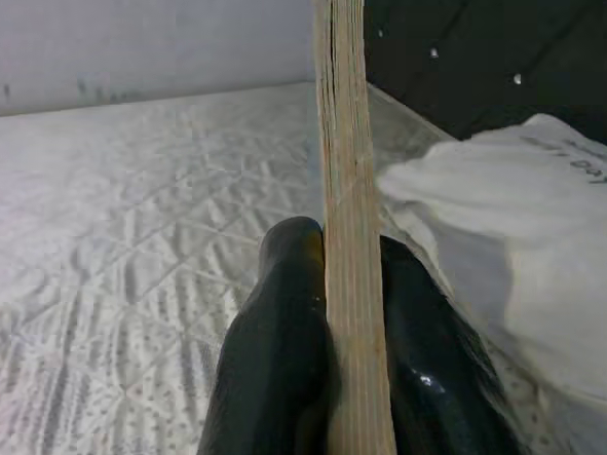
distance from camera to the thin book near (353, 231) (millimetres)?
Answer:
Approximately 71 mm.
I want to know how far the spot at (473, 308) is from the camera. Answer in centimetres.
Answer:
Close to 50.3 cm.
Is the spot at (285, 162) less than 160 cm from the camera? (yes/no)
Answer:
yes
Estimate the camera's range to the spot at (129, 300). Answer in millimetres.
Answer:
578 mm from the camera.
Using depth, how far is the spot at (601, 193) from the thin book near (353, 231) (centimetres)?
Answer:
Estimated: 50.5 cm.
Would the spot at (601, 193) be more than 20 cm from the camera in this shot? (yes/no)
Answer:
yes
